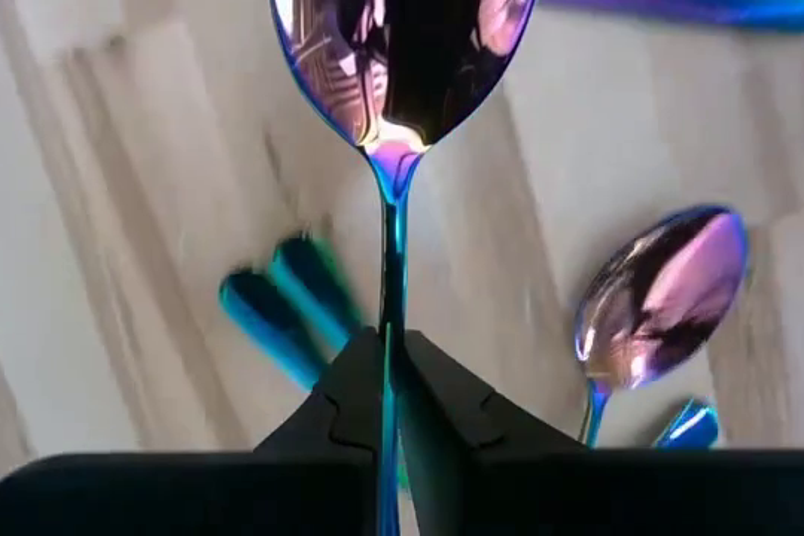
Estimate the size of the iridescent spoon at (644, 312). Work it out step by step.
Real size ~ 7.0 cm
Opposite edges: (585, 372), (740, 218)
Size in the image = sqrt((740 - 585)**2 + (372 - 218)**2) = 218 px
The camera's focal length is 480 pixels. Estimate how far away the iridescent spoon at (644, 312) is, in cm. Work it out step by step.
Depth = focal length * real size / size in the image = 480 * 7.0 / 218 = 15.4 cm
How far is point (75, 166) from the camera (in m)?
0.144
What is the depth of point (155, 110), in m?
0.144
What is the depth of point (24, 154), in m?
0.143
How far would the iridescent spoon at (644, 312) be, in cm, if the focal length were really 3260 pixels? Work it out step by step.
Depth = focal length * real size / size in the image = 3260 * 7.0 / 218 = 104.7 cm
